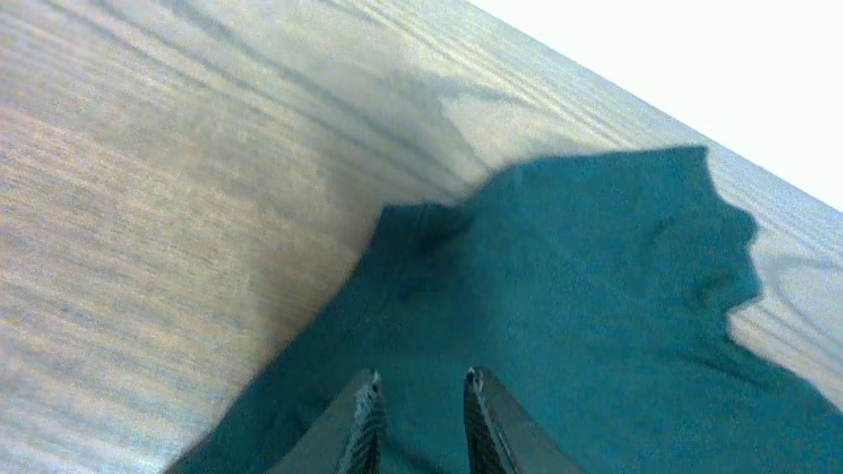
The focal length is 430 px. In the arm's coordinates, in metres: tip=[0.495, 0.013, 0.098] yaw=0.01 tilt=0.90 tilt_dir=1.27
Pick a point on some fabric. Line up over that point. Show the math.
Fabric: at (563, 282)
Spot straight below the gripper: (335, 398)
Error right in the image: about 0.127 m
Error up in the image: about 0.066 m
Image right, in the arm's axes = (cos(yaw), sin(yaw)) = (cos(0.01), sin(0.01)) = (1.000, 0.010)
Image up, in the arm's axes = (-sin(yaw), cos(yaw)) = (-0.010, 1.000)
Move = error right * image right + error up * image up = 0.127 * (1.000, 0.010) + 0.066 * (-0.010, 1.000) = (0.126, 0.067) m
New position = tip + move = (0.495, 0.013) + (0.126, 0.067) = (0.621, 0.080) m
Length of the move = sqrt(0.126^2 + 0.067^2) = 0.143 m
Lined up already (within 0.02 m)? 0.143 >= 0.02, so no
